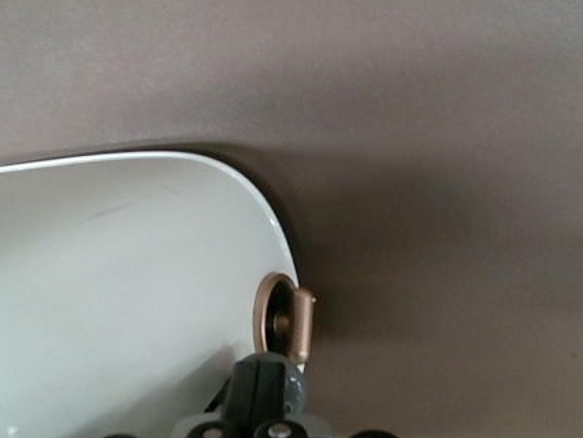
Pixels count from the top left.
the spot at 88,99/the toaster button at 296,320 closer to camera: toaster button at 296,320
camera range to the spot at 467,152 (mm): 201
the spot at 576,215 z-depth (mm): 195
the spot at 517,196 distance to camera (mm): 200
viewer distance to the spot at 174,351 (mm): 147
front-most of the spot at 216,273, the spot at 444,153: spot at 216,273
